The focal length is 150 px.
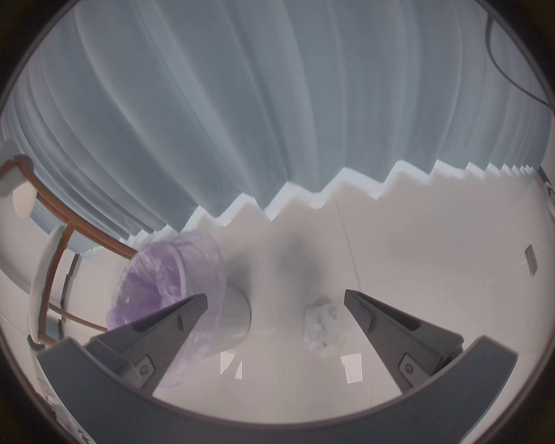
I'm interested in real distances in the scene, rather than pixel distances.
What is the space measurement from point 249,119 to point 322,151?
186mm

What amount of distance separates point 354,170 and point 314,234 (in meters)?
0.264

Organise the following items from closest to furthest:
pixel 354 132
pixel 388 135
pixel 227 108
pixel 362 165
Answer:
pixel 227 108 → pixel 388 135 → pixel 354 132 → pixel 362 165

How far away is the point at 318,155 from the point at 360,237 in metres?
0.236

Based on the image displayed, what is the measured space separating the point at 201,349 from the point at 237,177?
0.462 metres

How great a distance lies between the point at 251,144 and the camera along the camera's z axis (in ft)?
1.062

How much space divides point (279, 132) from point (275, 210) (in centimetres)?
24.1

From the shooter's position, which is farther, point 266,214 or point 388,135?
point 266,214

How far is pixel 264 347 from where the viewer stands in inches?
11.27

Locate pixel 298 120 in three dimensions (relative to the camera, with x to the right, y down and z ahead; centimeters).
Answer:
(4.8, -22.1, 28.1)

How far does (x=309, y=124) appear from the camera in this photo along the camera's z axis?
0.272 meters

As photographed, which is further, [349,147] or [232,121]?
[349,147]

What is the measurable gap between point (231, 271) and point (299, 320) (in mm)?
233

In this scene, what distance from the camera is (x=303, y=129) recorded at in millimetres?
293

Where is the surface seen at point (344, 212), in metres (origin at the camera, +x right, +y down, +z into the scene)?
(0.202, -0.033, 0.414)

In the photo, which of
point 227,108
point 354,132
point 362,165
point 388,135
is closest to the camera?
point 227,108

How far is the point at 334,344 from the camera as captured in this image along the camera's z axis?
0.250 metres

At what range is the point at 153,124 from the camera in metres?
0.254

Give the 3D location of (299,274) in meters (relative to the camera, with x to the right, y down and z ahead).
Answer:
(0.057, 0.129, 0.361)

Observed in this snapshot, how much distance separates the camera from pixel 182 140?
0.327 metres

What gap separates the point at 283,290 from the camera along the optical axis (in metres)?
0.351

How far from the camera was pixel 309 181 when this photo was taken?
0.428m

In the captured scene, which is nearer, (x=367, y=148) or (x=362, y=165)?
(x=367, y=148)
